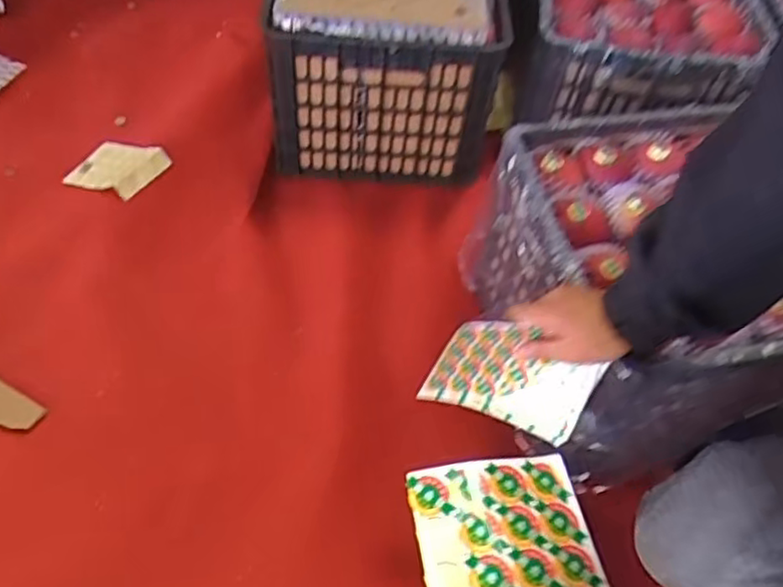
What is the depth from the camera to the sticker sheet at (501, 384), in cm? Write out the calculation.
Edges: (442, 351), (583, 410)
Actual size across the view ≈ 15.9 cm
Size in the image = √((583 - 442)² + (410 - 351)²) = 153 px
Focal length ≈ 670 px
Depth = focal length × actual size / size in the image = 670 × 15.9 / 153 = 69.6 cm
